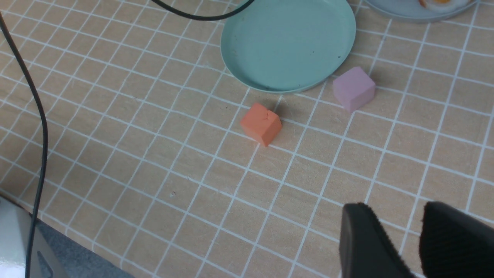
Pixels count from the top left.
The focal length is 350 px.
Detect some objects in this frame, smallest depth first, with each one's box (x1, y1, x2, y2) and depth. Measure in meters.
pink cube: [333, 67, 376, 113], 0.414 m
orange cube: [240, 103, 282, 147], 0.427 m
light green plate: [221, 0, 356, 93], 0.508 m

